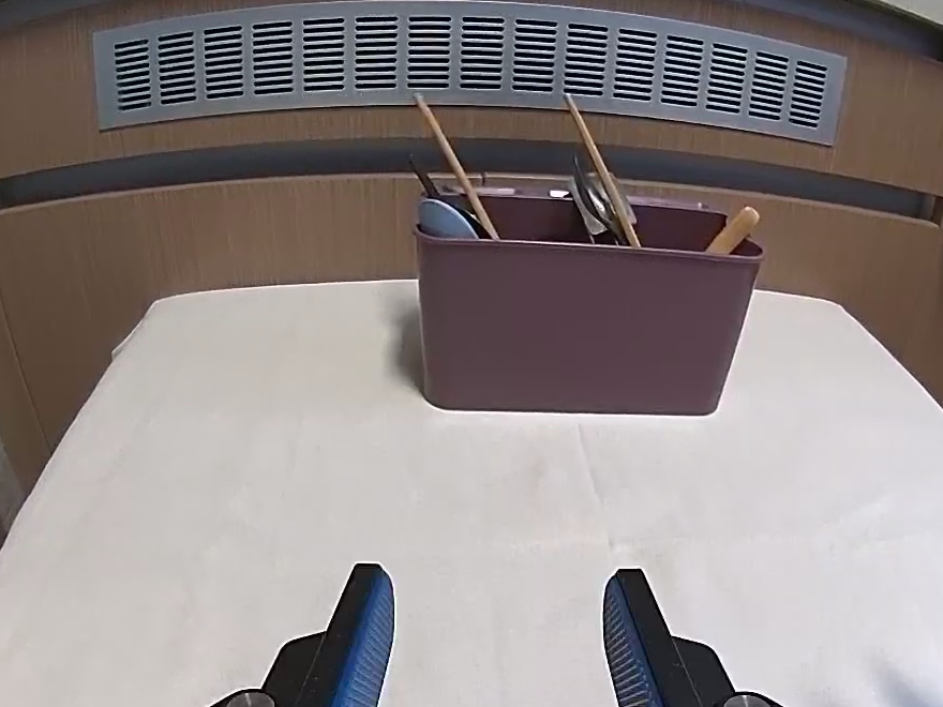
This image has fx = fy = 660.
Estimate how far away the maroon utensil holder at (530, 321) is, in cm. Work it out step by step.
Physical size ≈ 17.6 cm
Opposite edges: (420, 300), (746, 309)
Size in the image = sqrt((746 - 420)^2 + (309 - 300)^2) = 326 px
Depth = focal length * physical size / size in the image = 660 * 17.6 / 326 = 35.6 cm
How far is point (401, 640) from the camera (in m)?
0.244
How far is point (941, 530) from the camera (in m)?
0.300
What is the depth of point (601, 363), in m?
0.358
